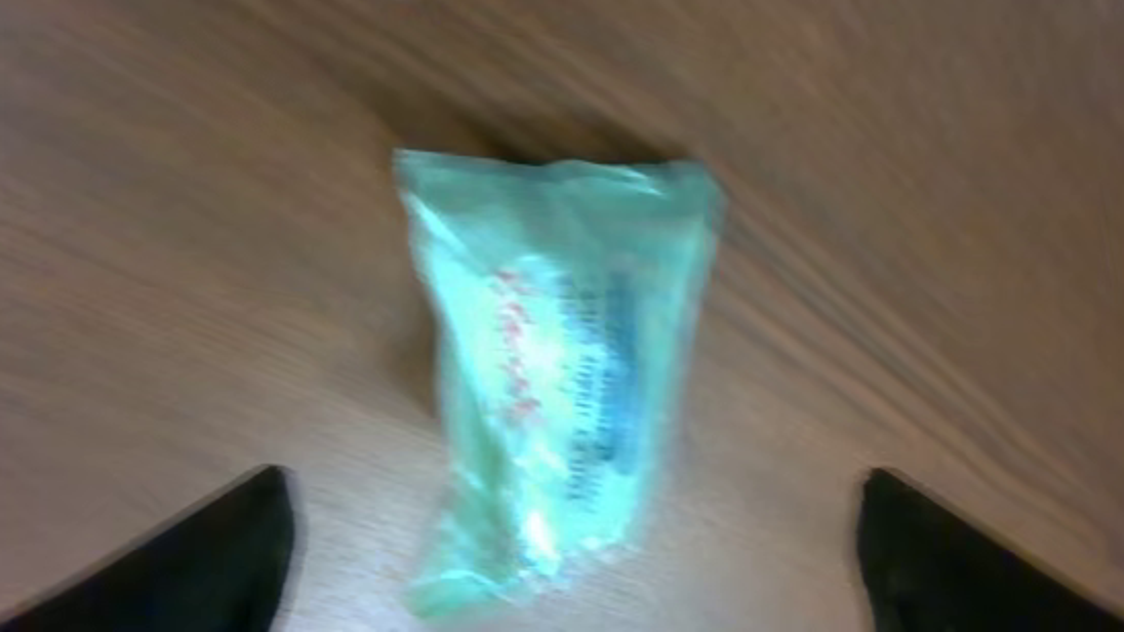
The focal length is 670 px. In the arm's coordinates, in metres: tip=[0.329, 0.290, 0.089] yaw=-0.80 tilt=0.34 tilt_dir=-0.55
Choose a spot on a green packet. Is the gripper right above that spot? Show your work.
Green packet: pixel (565, 245)
Where the gripper would land: (474, 316)
Gap right in the picture ≈ 0.022 m
Gap up in the picture ≈ 0.014 m
Picture right, in the arm's axes = (cos(yaw), sin(yaw)) = (cos(-0.80), sin(-0.80)) = (0.697, -0.717)
Picture up, in the arm's axes = (-sin(yaw), cos(yaw)) = (0.717, 0.697)
Move = gap right × picture right + gap up × picture up = 0.022 × (0.697, -0.717) + 0.014 × (0.717, 0.697) = (0.025, -0.006) m
New position = tip + move = (0.329, 0.290) + (0.025, -0.006) = (0.354, 0.284) m
Length of the move = √(0.025² + (-0.006)²) = 0.026 m
Lined up (within 0.02 m)? 0.026 ≥ 0.02, so no
